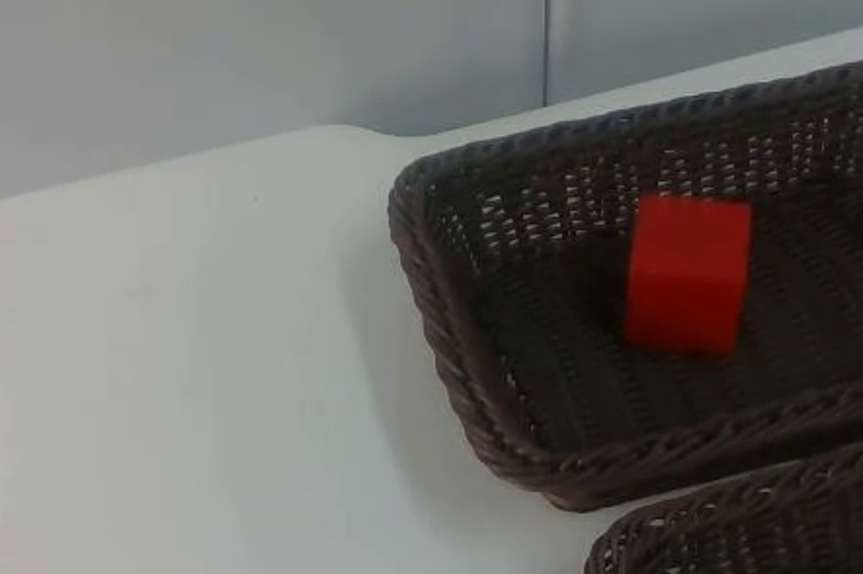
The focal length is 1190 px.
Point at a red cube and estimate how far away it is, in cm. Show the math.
Pixel: (692, 243)
Edge pixels: (682, 349), (693, 198)
Apparent span = √((693 - 682)² + (349 - 198)²) = 151 px
Actual span ≈ 6.8 cm
Depth = focal length · actual span / apparent span = 1190 · 6.8 / 151 = 53.6 cm
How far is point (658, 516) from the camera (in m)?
0.447
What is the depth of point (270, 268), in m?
0.604
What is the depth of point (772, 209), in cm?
60.8
